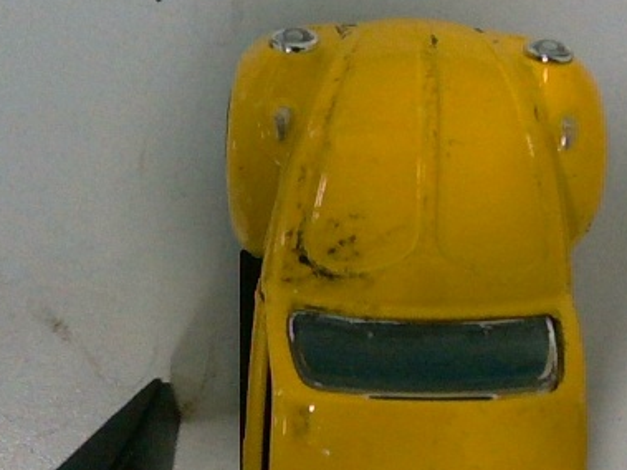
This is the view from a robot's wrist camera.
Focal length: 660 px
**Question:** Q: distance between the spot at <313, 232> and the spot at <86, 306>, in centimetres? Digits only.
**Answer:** 4.6

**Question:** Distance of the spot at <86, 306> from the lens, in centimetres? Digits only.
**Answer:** 10.0

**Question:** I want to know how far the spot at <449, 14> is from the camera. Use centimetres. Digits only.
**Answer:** 9.8

